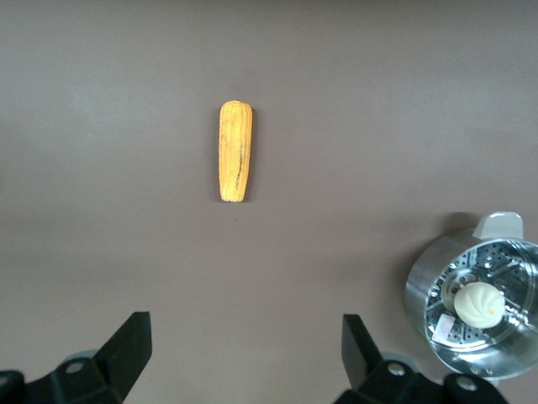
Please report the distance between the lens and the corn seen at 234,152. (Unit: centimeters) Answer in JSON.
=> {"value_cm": 49.5}
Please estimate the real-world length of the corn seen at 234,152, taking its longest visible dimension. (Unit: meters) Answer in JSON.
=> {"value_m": 0.154}
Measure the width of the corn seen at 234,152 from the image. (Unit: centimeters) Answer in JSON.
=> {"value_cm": 4.9}
